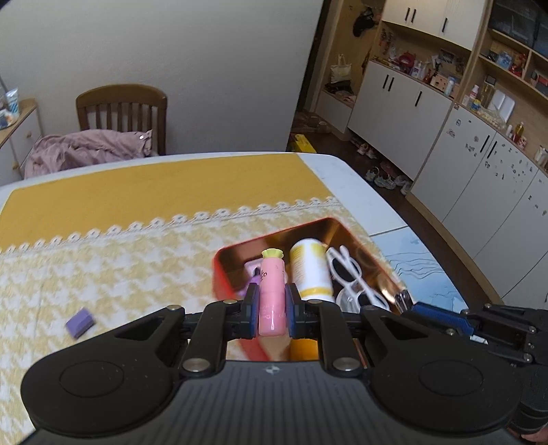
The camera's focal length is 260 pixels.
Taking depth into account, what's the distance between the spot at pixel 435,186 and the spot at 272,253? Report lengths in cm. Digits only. 205.6
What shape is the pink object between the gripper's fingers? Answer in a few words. Long and roughly cylindrical
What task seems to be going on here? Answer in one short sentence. The gripper seems to be putting a pink item into a box on the table or taking it out.
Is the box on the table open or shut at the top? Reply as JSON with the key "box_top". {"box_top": "open"}
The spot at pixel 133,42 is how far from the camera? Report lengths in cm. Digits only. 70.4
